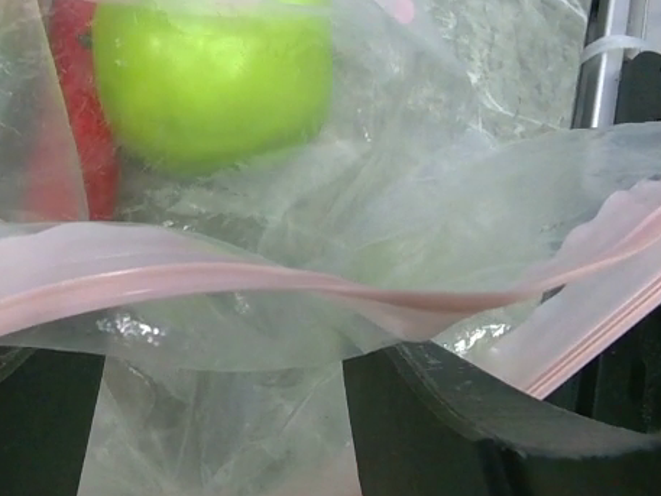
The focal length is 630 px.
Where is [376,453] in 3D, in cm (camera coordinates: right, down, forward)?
(0.7, 3.4, 10.8)

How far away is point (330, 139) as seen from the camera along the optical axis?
23.8cm

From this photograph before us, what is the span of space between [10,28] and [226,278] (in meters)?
0.085

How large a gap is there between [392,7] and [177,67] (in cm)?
15.3

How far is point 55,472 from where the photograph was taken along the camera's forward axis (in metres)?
0.105

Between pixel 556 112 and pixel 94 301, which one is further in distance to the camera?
pixel 556 112

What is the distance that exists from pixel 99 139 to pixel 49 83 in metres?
0.027

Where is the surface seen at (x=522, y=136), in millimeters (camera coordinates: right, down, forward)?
(80, -48, 275)

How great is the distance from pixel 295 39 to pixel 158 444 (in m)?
0.127

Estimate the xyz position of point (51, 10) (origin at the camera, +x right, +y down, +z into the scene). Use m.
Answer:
(-0.065, -0.055, 0.136)

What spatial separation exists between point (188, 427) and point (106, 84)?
4.25 inches

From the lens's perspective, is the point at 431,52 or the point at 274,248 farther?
the point at 431,52

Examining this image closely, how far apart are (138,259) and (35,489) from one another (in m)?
0.044

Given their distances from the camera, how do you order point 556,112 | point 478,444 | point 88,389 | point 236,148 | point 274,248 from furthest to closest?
point 556,112, point 274,248, point 236,148, point 88,389, point 478,444

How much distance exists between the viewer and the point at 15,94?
12.8cm

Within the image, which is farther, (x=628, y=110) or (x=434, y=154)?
(x=628, y=110)

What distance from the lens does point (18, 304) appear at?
7.9 centimetres

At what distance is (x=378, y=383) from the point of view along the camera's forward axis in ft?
0.353

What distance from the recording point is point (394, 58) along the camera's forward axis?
263 mm

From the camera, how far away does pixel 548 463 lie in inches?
1.95

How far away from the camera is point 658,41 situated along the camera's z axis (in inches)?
12.57

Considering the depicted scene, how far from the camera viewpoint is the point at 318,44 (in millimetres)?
168

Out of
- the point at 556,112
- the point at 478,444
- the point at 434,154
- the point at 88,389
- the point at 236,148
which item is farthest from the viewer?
the point at 556,112
